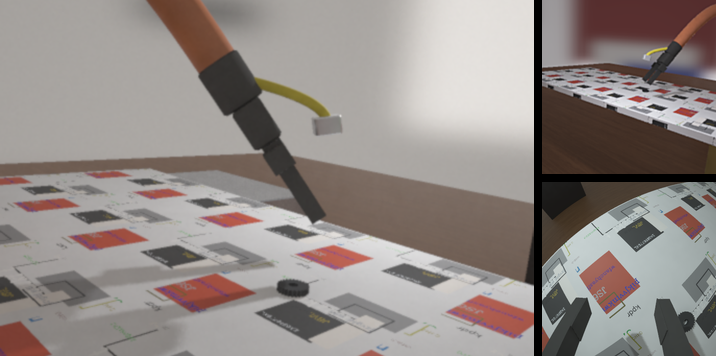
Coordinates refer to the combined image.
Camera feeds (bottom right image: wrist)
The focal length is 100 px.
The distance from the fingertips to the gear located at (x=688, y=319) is 128 millimetres.
